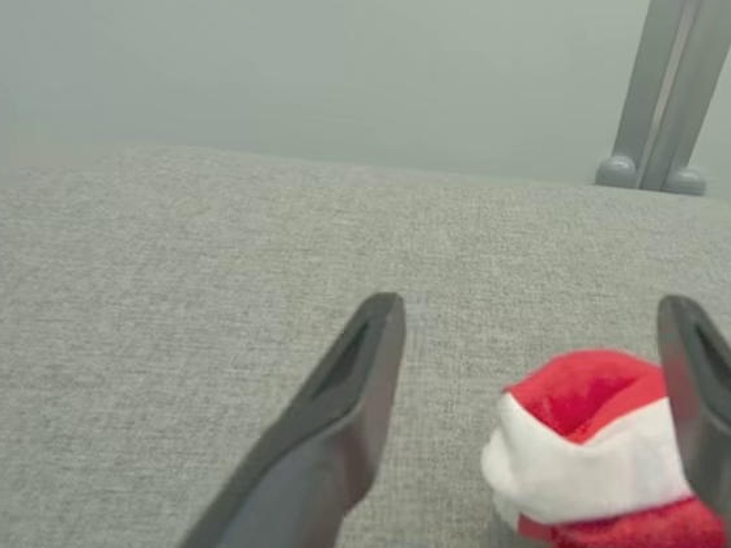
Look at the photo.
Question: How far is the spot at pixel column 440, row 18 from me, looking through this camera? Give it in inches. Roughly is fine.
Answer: Seen from the camera, the spot at pixel column 440, row 18 lies at a depth of 21 inches.

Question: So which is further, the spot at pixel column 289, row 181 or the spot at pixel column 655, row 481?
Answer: From the camera's viewpoint, the farther of the spot at pixel column 289, row 181 and the spot at pixel column 655, row 481 is the spot at pixel column 289, row 181.

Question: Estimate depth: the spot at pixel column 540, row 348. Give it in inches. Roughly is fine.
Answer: The spot at pixel column 540, row 348 sits 8 inches from the camera.

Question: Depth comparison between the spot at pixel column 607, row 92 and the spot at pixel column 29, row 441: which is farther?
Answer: Depth comparison of the spot at pixel column 607, row 92 and the spot at pixel column 29, row 441: the farther is the spot at pixel column 607, row 92.

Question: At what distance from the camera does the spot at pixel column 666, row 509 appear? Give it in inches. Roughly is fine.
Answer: The depth of the spot at pixel column 666, row 509 is 4 inches.

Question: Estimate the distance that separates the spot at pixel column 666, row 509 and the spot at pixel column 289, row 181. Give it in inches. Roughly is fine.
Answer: From the spot at pixel column 666, row 509 to the spot at pixel column 289, row 181 it is 9 inches.

